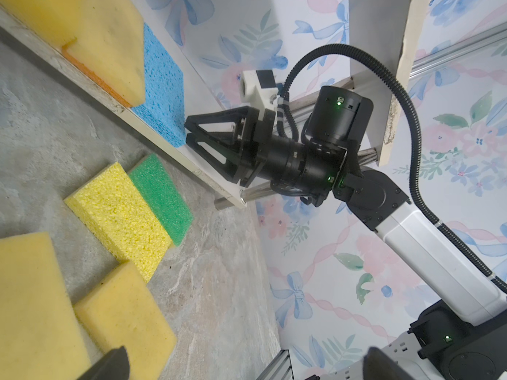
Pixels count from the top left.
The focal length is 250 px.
**How long is the pale yellow sponge at pixel (120,315) in reality?
A: 0.8 in B: 2.6 in C: 4.7 in D: 1.5 in**
C

**What would you say the width of the pale yellow sponge at pixel (120,315) is?
A: 2.8 in B: 2.0 in C: 5.7 in D: 4.0 in**
A

**Which one is farther, camera-wise: the green sponge at pixel (149,177) or the pale yellow sponge at pixel (120,315)?
A: the pale yellow sponge B: the green sponge**
B

**Find the distance between the blue sponge at pixel (161,111) and the camera.
A: 2.9 in B: 11.4 in C: 7.3 in D: 4.6 in**
B

